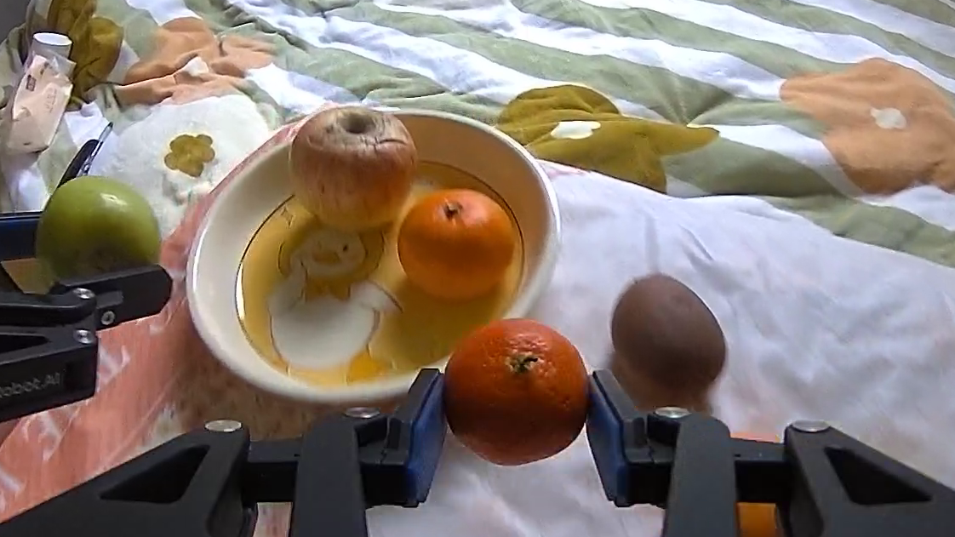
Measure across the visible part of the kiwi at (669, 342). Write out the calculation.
Actual size ≈ 5.3 cm
Edges: (611, 339), (727, 345)
Size in the image = sqrt((727 - 611)^2 + (345 - 339)^2) = 116 px
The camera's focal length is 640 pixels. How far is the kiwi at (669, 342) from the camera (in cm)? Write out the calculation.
Depth = focal length * actual size / size in the image = 640 * 5.3 / 116 = 29.2 cm
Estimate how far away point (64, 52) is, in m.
0.837
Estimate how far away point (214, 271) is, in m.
0.320
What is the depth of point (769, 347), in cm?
29.4
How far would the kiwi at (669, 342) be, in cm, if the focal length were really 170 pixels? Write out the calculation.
Depth = focal length * actual size / size in the image = 170 * 5.3 / 116 = 7.8 cm
